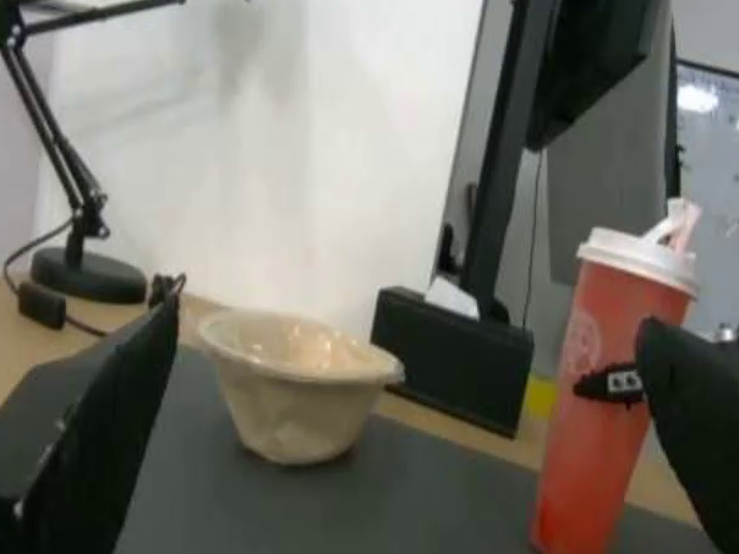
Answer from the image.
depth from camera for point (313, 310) 95.0cm
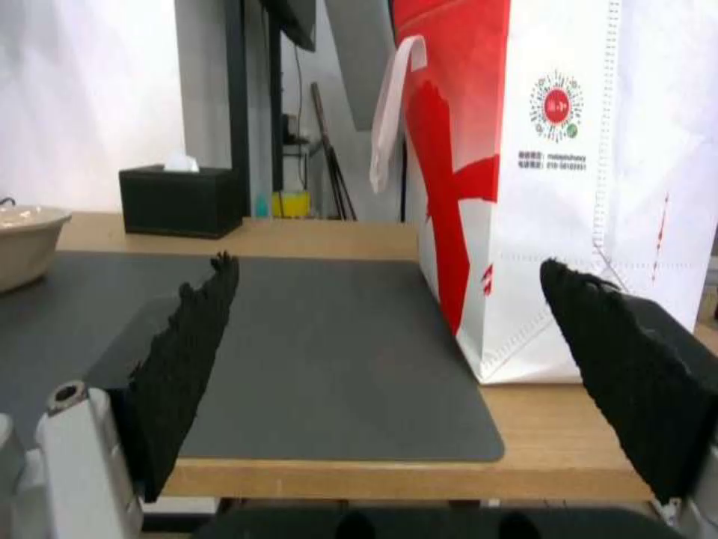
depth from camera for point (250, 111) 112.6cm
